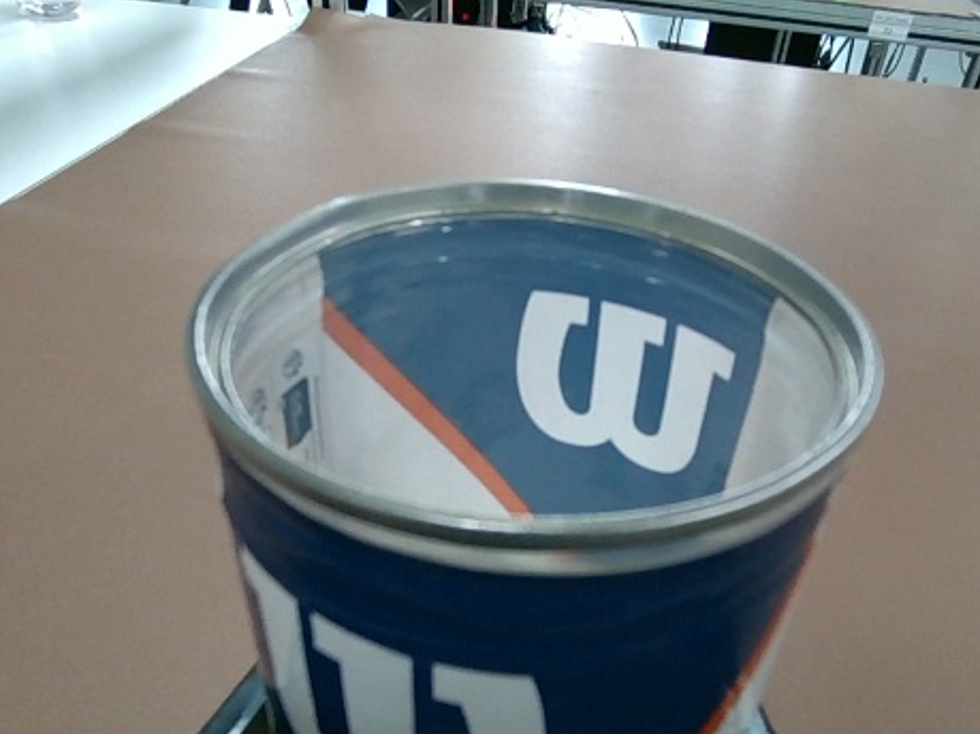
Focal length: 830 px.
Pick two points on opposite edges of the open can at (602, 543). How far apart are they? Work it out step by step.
True span ≈ 6.4 cm
Edge pixels: (235, 543), (812, 543)
Apparent span = 812 - 235 = 577 px
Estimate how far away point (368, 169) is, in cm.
67.7
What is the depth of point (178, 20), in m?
1.070
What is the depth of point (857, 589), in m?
0.340
